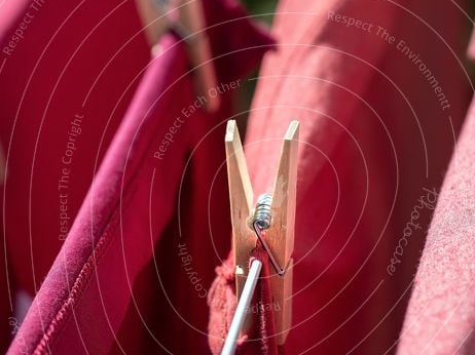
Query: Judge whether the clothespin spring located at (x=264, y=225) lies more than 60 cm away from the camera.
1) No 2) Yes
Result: 1
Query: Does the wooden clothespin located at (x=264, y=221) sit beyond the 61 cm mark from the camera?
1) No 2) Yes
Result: 1
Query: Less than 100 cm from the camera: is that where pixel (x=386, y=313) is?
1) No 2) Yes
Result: 2
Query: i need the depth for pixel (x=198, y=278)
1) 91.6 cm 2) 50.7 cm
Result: 2
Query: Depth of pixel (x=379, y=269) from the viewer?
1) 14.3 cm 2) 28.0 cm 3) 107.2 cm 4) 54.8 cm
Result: 4
